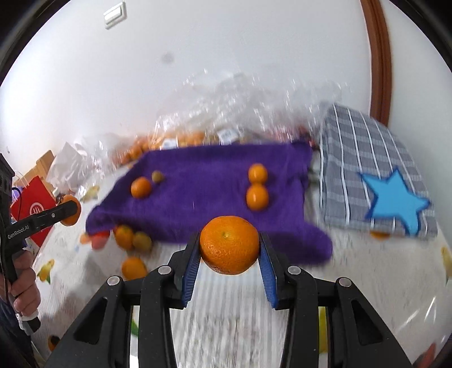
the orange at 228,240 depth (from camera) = 10 cm.
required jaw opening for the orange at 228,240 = 4 cm.
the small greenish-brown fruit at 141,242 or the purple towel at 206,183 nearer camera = The small greenish-brown fruit.
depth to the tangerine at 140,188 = 29 cm.
